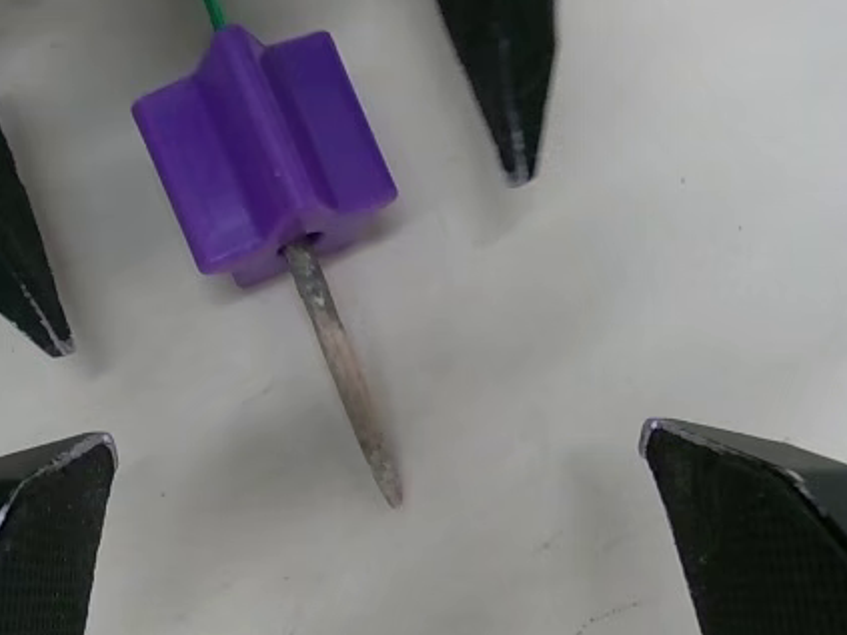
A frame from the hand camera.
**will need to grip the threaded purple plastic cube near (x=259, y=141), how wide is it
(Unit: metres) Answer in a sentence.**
The real width of the threaded purple plastic cube near (x=259, y=141) is roughly 0.032 m.

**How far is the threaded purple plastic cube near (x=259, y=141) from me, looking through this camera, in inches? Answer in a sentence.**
Relative to the camera, the threaded purple plastic cube near (x=259, y=141) sits at a depth of 4.3 in.

